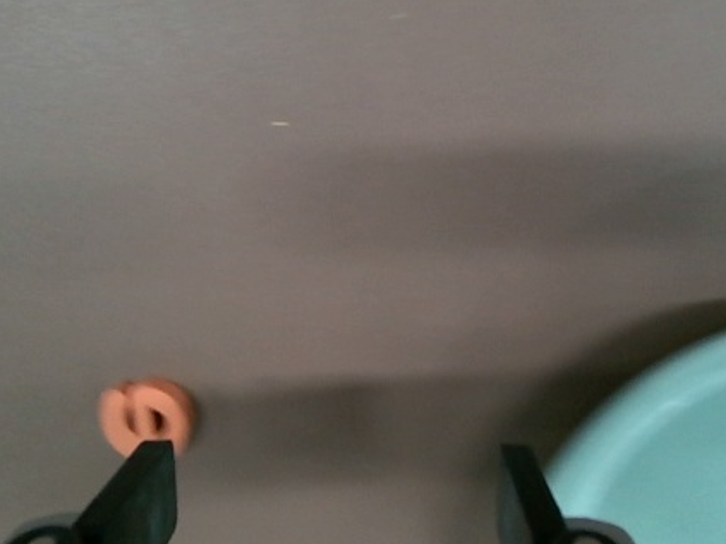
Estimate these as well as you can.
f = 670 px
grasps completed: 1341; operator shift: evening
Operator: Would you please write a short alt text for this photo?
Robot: A small orange curled piece and a pale teal round dish lie on a grey surface near two dark gripper fingers.
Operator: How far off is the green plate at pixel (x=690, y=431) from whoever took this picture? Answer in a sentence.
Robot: The green plate at pixel (x=690, y=431) sits about 204 millimetres away.
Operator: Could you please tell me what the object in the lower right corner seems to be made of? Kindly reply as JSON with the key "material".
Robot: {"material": "plastic"}
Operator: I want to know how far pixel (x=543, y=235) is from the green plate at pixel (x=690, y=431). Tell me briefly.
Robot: Approximately 77 millimetres.
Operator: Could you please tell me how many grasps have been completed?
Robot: 1341 grasps
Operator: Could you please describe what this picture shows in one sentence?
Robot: A close view of a plain grey surface shows a small rounded orange object at the lower left, part of a teal dish at the lower right, and the dark tips of a gripper along the bottom edge.
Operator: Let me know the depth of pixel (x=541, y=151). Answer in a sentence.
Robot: Its depth is about 190 millimetres.
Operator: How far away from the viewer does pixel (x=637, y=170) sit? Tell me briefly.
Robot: Roughly 191 millimetres.
